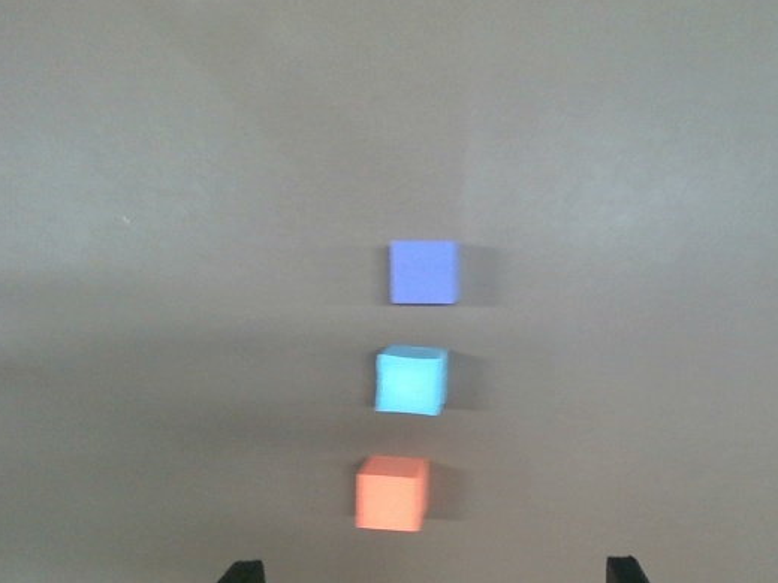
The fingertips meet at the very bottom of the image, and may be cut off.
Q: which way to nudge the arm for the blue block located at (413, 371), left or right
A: Left
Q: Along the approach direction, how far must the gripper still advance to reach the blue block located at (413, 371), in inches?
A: 16.6 inches
